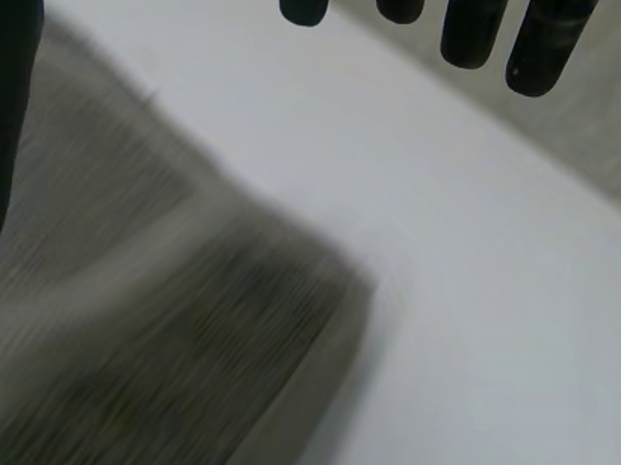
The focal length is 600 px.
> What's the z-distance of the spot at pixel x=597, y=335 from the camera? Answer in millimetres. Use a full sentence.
Measured from the camera, the spot at pixel x=597, y=335 is 486 mm away.
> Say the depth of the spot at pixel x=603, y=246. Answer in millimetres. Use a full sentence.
The distance between the lens and the spot at pixel x=603, y=246 is 591 mm.
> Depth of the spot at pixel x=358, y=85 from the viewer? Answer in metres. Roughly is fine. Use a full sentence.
Measured from the camera, the spot at pixel x=358, y=85 is 0.57 m away.
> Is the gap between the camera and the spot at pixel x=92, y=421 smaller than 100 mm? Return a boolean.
False
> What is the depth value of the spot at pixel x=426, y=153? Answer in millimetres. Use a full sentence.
In this image, the depth of the spot at pixel x=426, y=153 is roughly 548 mm.
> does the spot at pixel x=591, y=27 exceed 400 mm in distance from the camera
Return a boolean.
True
